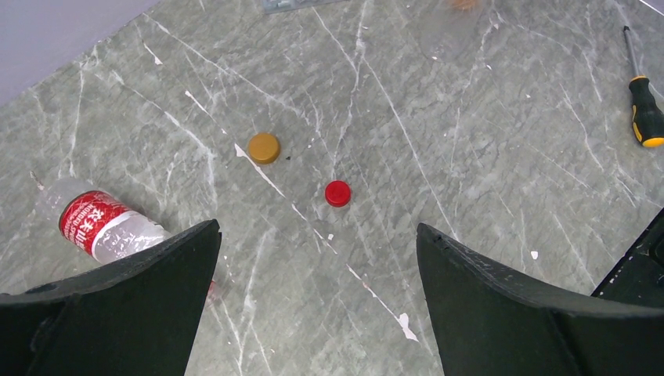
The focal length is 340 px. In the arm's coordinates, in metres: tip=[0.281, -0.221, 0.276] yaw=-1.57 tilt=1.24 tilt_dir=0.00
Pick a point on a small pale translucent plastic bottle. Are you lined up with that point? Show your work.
Small pale translucent plastic bottle: at (111, 231)
Spot straight below the gripper: (327, 282)
Offset right in the image ~ -0.230 m
Offset up in the image ~ 0.044 m
Image right, in the arm's axes = (cos(yaw), sin(yaw)) = (cos(-1.57), sin(-1.57)) = (0.001, -1.000)
Image up, in the arm's axes = (-sin(yaw), cos(yaw)) = (1.000, 0.001)
Move = offset right * image right + offset up * image up = -0.230 * (0.001, -1.000) + 0.044 * (1.000, 0.001) = (0.044, 0.230) m
Goal = tip + move = (0.281, -0.221) + (0.044, 0.230) = (0.325, 0.009) m
Length of the move = sqrt(0.044**2 + 0.230**2) = 0.234 m
Lined up (within 0.02 m)? 0.234 >= 0.02, so no
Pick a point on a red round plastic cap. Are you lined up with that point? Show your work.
Red round plastic cap: at (337, 191)
Spot straight below the gripper: (327, 282)
Offset right in the image ~ 0.011 m
Offset up in the image ~ 0.106 m
Image right, in the arm's axes = (cos(yaw), sin(yaw)) = (cos(-1.57), sin(-1.57)) = (0.001, -1.000)
Image up, in the arm's axes = (-sin(yaw), cos(yaw)) = (1.000, 0.001)
Move = offset right * image right + offset up * image up = 0.011 * (0.001, -1.000) + 0.106 * (1.000, 0.001) = (0.106, -0.011) m
Goal = tip + move = (0.281, -0.221) + (0.106, -0.011) = (0.387, -0.232) m
Length of the move = sqrt(0.106**2 + (-0.011)**2) = 0.107 m
Lined up (within 0.02 m)? 0.107 >= 0.02, so no
